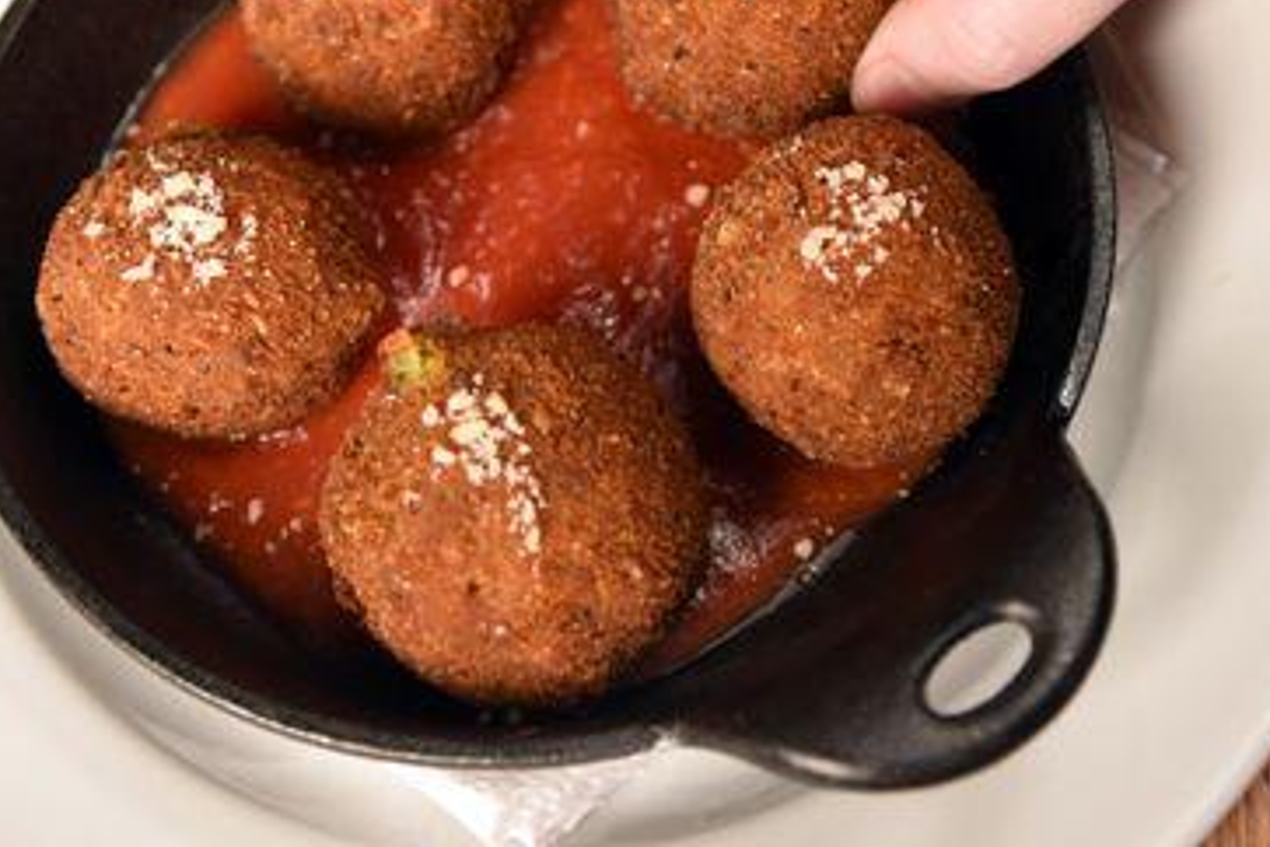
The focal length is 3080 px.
Give your best guess for how wide the fried rice ball at column 516, row 512 is. Measure in centimetres. Number only.
Answer:
4.9
Find the distance between the fried rice ball at column 516, row 512 and the camera. Measure in centimetres. Number only.
Answer:
37.1
